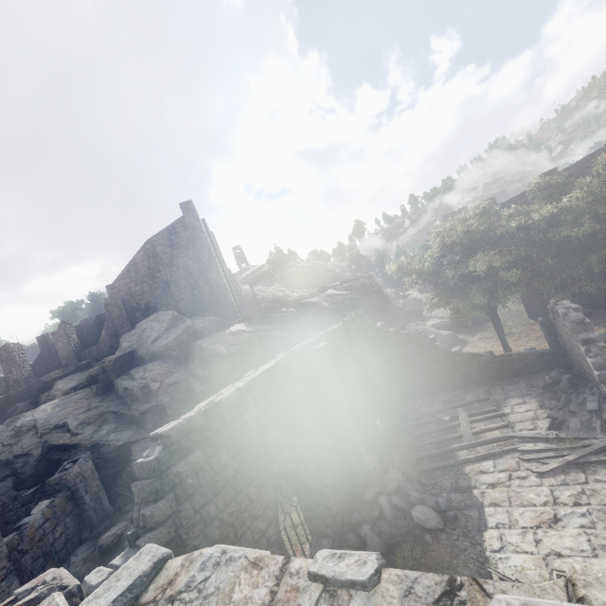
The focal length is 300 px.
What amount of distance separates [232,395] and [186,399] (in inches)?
533

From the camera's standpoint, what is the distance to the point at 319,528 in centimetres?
991

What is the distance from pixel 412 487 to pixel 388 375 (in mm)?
8159

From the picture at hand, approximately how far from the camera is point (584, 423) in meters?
11.2

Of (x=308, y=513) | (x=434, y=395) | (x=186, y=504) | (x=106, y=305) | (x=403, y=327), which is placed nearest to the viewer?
(x=186, y=504)

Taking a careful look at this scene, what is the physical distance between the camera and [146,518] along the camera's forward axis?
6.03m

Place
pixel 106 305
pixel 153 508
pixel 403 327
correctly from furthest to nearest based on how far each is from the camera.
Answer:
pixel 106 305 → pixel 403 327 → pixel 153 508

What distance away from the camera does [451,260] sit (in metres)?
24.3

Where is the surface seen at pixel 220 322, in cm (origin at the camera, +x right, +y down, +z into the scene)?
(-724, 170, 2648)

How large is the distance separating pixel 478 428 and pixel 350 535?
751 centimetres

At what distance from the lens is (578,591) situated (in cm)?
113

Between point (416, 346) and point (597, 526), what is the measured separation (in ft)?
40.6

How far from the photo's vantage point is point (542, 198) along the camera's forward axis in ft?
68.5

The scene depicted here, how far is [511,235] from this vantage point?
19938 mm

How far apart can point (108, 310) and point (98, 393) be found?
9638mm

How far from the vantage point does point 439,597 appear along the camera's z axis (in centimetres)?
138

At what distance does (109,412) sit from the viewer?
19.9m

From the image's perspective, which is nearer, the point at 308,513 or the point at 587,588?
the point at 587,588

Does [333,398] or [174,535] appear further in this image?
[333,398]

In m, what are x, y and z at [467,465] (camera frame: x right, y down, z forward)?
(6.49, 6.41, 11.96)

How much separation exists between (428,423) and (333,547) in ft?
25.6

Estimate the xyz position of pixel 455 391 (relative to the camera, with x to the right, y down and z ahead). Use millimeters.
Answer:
(9558, 5533, 18938)

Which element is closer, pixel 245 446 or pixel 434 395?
pixel 245 446
